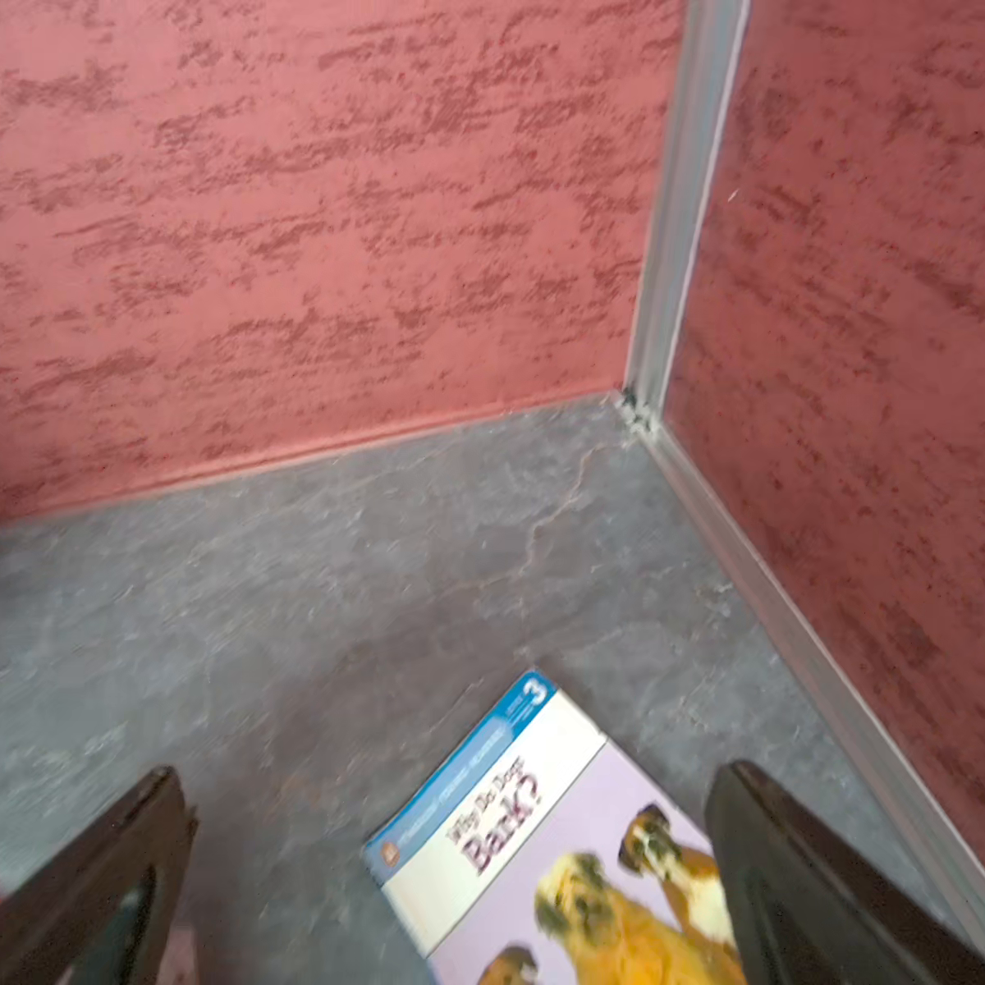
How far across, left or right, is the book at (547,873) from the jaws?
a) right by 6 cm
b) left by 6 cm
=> a
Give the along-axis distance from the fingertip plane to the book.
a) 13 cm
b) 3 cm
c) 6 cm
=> a
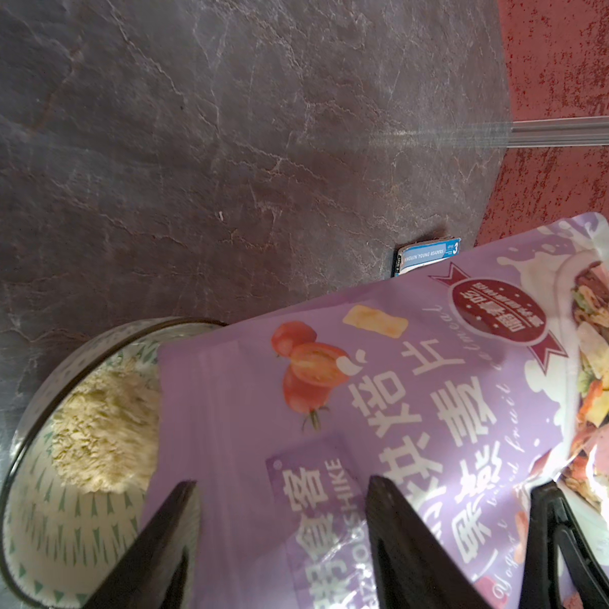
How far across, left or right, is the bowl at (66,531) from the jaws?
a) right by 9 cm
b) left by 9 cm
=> b
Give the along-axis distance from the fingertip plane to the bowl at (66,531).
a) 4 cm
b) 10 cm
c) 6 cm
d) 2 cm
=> d
